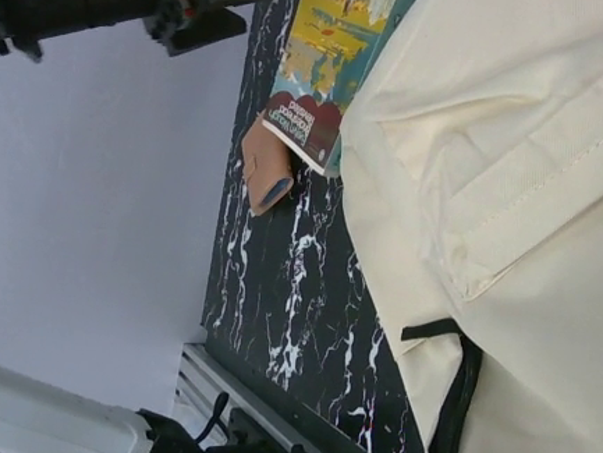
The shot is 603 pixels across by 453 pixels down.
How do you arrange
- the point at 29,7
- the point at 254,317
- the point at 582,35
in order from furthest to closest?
the point at 254,317 → the point at 29,7 → the point at 582,35

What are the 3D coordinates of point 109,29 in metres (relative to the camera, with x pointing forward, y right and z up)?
(0.671, -0.238, 0.243)

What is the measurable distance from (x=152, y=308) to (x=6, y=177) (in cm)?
27.2

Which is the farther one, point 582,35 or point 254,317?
point 254,317

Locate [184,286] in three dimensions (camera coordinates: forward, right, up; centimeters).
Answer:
(81.6, -17.7, -9.1)

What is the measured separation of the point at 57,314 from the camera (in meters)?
0.739

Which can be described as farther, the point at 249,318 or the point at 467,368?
the point at 249,318

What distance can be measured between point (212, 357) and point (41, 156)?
0.338m

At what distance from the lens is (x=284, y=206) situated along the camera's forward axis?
558mm

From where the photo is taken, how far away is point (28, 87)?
25.52 inches

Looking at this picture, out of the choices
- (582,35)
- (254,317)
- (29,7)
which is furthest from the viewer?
(254,317)

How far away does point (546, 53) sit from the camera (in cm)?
26.5

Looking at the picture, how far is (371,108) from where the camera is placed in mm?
378

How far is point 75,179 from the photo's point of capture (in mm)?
705

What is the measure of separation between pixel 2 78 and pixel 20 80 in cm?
2.0

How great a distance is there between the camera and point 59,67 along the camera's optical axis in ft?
2.158

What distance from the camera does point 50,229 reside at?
70.5 cm

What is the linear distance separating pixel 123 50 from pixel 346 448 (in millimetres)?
539

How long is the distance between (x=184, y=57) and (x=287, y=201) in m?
0.297

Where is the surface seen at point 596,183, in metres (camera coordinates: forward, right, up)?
(0.243, 0.129, 0.019)

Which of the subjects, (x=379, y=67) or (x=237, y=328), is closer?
(x=379, y=67)

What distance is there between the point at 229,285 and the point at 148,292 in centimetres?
18.2

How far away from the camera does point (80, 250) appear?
28.71 inches
